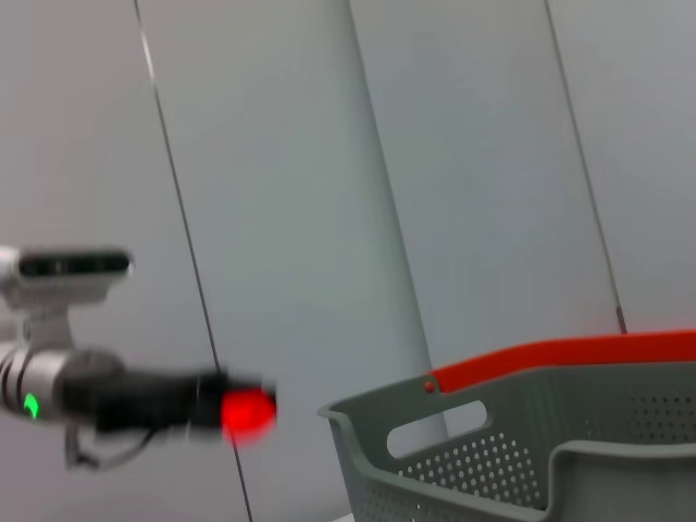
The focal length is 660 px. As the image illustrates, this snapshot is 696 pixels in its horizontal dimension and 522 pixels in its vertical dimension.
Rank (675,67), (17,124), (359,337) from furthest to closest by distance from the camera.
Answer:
1. (359,337)
2. (17,124)
3. (675,67)

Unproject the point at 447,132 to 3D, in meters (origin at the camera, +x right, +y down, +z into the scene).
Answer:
(0.107, -0.152, 0.761)

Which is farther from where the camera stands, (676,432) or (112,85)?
(112,85)

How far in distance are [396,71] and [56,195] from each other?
0.44 meters

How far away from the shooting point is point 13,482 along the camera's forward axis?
29.47 inches

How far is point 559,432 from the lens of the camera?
617 millimetres

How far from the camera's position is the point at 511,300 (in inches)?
27.80

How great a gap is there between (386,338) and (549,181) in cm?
39.6

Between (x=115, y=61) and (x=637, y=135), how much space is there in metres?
0.64

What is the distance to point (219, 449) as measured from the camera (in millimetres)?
846

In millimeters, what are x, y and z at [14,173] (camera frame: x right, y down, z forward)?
(-401, -106, 784)

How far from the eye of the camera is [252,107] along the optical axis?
90.6cm

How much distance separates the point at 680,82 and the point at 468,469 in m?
0.36

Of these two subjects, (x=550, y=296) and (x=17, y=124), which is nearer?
(x=550, y=296)

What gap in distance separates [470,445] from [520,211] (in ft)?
0.78

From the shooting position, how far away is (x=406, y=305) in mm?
964

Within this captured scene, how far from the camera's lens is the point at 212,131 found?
88.2cm

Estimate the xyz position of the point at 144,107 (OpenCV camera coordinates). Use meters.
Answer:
(-0.271, -0.201, 0.852)

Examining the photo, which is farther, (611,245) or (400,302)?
(400,302)

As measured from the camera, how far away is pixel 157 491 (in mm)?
811

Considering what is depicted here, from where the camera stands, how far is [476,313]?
76.8cm

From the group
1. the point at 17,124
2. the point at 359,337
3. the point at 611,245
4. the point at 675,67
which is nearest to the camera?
the point at 675,67

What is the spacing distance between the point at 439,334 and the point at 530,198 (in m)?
0.26
